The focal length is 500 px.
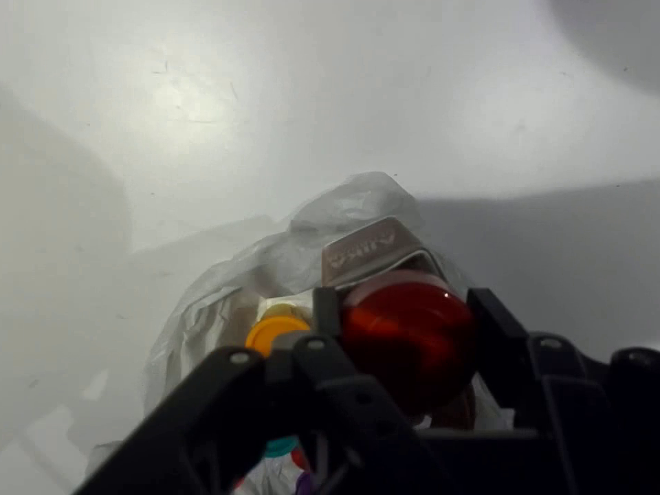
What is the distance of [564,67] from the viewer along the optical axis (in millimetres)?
375

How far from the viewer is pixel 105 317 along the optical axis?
0.395 metres

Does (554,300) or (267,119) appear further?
(554,300)

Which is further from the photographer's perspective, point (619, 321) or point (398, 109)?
point (619, 321)

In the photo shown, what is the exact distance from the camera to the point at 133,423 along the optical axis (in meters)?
0.414

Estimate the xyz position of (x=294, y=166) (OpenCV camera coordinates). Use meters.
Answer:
(-0.027, -0.061, 0.380)

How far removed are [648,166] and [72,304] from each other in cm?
45.7

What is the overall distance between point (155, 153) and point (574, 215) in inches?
12.73

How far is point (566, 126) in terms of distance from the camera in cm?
38.4

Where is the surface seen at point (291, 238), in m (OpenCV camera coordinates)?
(-0.029, -0.007, 0.375)

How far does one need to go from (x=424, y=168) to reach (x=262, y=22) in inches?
6.26

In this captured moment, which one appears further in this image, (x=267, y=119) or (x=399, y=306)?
(x=267, y=119)

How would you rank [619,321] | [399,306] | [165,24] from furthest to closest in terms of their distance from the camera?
[619,321] > [165,24] > [399,306]

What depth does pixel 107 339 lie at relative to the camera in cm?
39.8

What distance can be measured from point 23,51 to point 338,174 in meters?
0.243

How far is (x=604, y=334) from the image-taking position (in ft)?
1.367

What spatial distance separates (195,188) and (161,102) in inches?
2.60

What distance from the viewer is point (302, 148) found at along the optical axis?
1.240ft

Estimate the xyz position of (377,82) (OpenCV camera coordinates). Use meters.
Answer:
(0.034, -0.121, 0.372)

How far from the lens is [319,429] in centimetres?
10.5

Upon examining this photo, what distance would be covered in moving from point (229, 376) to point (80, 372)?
352 mm

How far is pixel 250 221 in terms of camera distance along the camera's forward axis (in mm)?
386

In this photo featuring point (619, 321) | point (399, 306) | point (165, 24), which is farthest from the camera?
point (619, 321)
